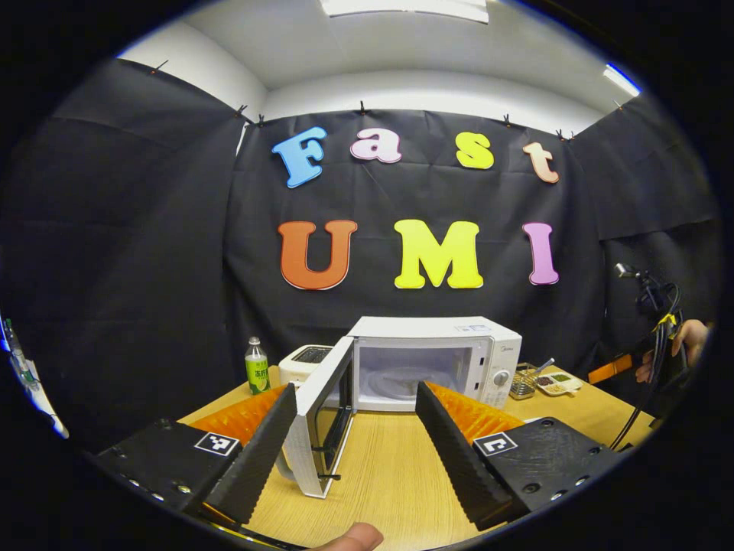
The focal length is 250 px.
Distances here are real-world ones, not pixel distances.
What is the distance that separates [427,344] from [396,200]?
67.0 cm

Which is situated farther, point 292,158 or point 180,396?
point 292,158

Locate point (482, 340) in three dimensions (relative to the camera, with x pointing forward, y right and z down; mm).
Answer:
(467, 249, 156)

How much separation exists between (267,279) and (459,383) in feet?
2.503

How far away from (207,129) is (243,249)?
2.118 ft

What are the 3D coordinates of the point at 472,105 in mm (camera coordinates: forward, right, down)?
(963, 598, -1096)

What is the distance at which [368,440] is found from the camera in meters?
0.403

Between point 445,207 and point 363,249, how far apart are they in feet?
1.259

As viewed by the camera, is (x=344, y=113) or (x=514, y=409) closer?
(x=514, y=409)

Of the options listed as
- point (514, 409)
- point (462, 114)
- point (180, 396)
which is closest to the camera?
point (514, 409)

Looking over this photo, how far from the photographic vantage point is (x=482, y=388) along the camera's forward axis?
1.480 feet

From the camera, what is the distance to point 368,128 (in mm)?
961

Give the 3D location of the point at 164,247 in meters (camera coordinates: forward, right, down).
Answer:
(0.617, -0.692, -0.112)

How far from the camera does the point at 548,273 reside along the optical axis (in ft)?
2.651

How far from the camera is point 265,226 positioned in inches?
35.40

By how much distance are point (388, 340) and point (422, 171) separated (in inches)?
31.68

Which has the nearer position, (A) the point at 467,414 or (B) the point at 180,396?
(A) the point at 467,414

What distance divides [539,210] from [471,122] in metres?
0.609

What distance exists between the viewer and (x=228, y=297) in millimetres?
864

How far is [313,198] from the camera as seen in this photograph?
930mm

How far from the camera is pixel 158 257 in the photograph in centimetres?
59.9

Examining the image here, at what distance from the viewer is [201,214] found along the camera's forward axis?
2.449ft

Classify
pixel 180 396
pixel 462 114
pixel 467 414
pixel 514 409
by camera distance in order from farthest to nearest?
pixel 462 114 → pixel 180 396 → pixel 514 409 → pixel 467 414
